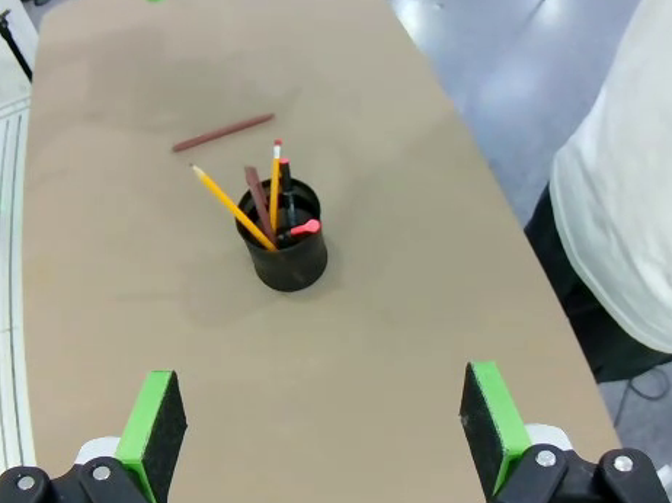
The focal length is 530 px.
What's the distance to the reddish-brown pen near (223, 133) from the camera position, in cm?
67.2 centimeters
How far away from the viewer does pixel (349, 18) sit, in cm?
76.5 centimeters
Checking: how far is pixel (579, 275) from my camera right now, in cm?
66.6 centimeters
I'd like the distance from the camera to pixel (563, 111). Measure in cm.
186.1 centimeters
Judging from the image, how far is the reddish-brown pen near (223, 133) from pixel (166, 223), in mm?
146 millimeters
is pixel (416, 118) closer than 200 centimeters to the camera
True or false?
true
